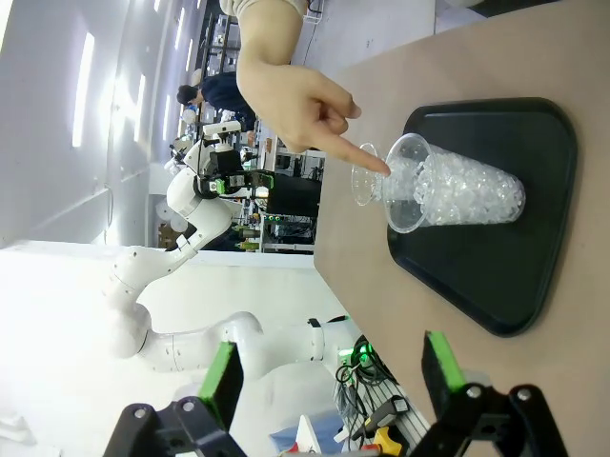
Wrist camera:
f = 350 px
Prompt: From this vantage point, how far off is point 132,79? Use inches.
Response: Around 145.7 inches.

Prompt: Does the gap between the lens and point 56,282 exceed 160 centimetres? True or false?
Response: False.

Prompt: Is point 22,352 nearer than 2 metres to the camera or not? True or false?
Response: True.

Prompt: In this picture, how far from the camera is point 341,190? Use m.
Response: Around 1.080 metres.

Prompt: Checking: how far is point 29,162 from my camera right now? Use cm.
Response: Around 227.1 centimetres.

